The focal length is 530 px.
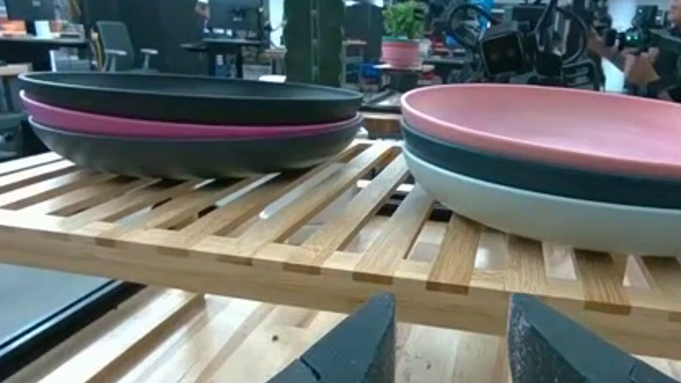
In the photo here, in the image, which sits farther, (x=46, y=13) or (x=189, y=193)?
(x=46, y=13)

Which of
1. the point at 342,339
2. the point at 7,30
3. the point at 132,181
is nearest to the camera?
the point at 342,339

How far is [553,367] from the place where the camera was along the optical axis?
7.4 cm

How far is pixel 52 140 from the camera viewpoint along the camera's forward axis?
0.246m

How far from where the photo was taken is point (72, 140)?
0.241 meters

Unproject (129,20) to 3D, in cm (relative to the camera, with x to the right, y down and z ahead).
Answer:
(-190.8, -156.1, 524.1)

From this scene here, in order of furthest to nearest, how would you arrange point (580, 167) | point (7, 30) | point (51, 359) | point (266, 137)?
point (7, 30), point (51, 359), point (266, 137), point (580, 167)

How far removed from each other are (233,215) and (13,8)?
14.491 ft

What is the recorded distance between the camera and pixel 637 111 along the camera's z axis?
31.6cm

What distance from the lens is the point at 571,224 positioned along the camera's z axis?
18.1cm

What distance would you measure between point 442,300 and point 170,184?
167mm

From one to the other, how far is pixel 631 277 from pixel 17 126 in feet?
13.107

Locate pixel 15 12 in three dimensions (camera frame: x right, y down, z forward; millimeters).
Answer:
(-2161, -1195, 3936)

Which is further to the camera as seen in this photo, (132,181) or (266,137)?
(132,181)

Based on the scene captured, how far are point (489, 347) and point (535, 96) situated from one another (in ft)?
0.734

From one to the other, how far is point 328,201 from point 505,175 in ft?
0.358

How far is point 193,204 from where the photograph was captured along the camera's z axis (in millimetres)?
257

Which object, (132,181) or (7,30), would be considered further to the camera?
(7,30)

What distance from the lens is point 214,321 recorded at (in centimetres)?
49.3

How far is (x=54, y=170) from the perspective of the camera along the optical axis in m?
0.309

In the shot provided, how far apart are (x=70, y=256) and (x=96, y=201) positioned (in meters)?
0.042

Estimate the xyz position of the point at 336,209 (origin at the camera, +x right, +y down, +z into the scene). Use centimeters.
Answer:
(-0.1, 0.9, 27.4)

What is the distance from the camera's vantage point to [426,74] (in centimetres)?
227.8
